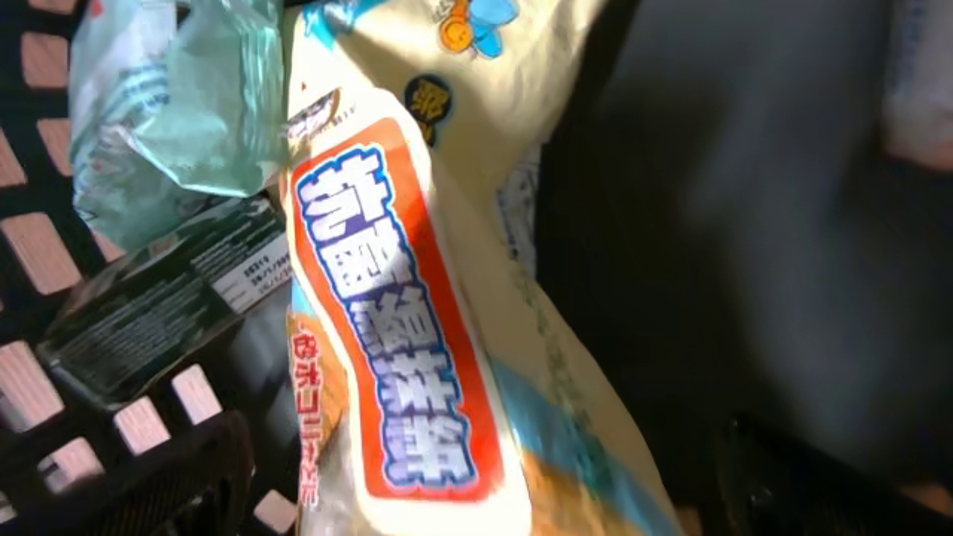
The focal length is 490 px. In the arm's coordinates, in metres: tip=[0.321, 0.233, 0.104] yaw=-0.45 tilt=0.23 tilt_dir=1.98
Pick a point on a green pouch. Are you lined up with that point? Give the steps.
Green pouch: at (194, 104)
Going straight down, the gripper lands at: (481, 421)
Offset right in the image ≈ -0.064 m
Offset up in the image ≈ 0.063 m
Image right, in the arm's axes = (cos(yaw), sin(yaw)) = (cos(-0.45), sin(-0.45)) = (0.900, -0.435)
Image up, in the arm's axes = (-sin(yaw), cos(yaw)) = (0.435, 0.900)
Move = offset right * image right + offset up * image up = -0.064 * (0.900, -0.435) + 0.063 * (0.435, 0.900) = (-0.030, 0.085) m
Goal = tip + move = (0.321, 0.233) + (-0.030, 0.085) = (0.291, 0.318) m
Distance to move = sqrt((-0.030)^2 + 0.085^2) = 0.090 m
Lined up (within 0.02 m)? 0.090 >= 0.02, so no
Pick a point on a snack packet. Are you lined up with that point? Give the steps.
Snack packet: at (390, 328)
Going straight down, the gripper lands at: (481, 421)
Offset right in the image ≈ -0.022 m
Offset up in the image ≈ 0.014 m
Image right, in the arm's axes = (cos(yaw), sin(yaw)) = (cos(-0.45), sin(-0.45)) = (0.900, -0.435)
Image up, in the arm's axes = (-sin(yaw), cos(yaw)) = (0.435, 0.900)
Move = offset right * image right + offset up * image up = -0.022 * (0.900, -0.435) + 0.014 * (0.435, 0.900) = (-0.014, 0.022) m
Goal = tip + move = (0.321, 0.233) + (-0.014, 0.022) = (0.307, 0.255) m
Distance to move = sqrt((-0.014)^2 + 0.022^2) = 0.026 m
Lined up (within 0.02 m)? 0.026 >= 0.02, so no
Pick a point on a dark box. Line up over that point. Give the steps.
Dark box: at (164, 305)
Going straight down, the gripper lands at: (481, 421)
Offset right in the image ≈ -0.084 m
Offset up in the image ≈ 0.014 m
Image right, in the arm's axes = (cos(yaw), sin(yaw)) = (cos(-0.45), sin(-0.45)) = (0.900, -0.435)
Image up, in the arm's axes = (-sin(yaw), cos(yaw)) = (0.435, 0.900)
Move = offset right * image right + offset up * image up = -0.084 * (0.900, -0.435) + 0.014 * (0.435, 0.900) = (-0.070, 0.049) m
Goal = tip + move = (0.321, 0.233) + (-0.070, 0.049) = (0.251, 0.282) m
Distance to move = sqrt((-0.070)^2 + 0.049^2) = 0.085 m
Lined up already (within 0.02 m)? 0.085 >= 0.02, so no
